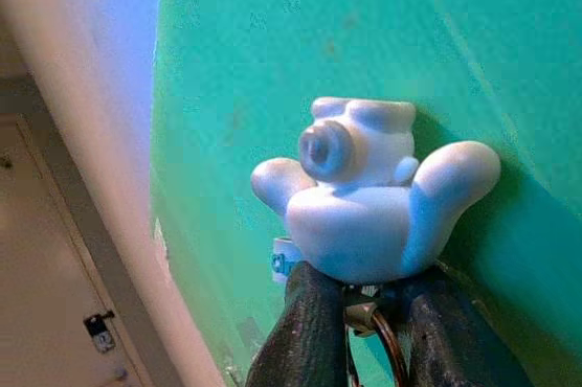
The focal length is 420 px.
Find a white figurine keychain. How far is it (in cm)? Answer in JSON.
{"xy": [365, 210], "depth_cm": 8.1}
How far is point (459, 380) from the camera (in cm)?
6.3
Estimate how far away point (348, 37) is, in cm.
9.5
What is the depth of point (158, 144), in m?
0.26
